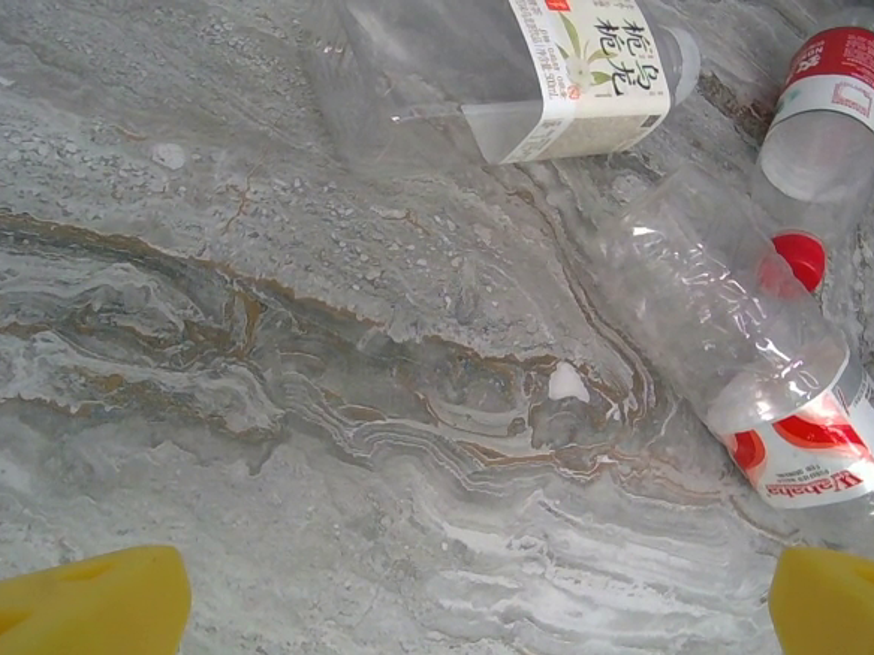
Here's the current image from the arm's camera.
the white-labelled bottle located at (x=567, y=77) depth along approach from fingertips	19.5 cm
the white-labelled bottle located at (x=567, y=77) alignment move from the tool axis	right 3.6 cm, up 7.3 cm
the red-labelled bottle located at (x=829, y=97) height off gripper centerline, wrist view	up 6.4 cm
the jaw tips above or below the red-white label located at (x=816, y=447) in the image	below
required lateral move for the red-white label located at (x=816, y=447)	right
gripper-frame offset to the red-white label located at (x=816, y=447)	right 14.2 cm, down 6.6 cm, forward 13.7 cm
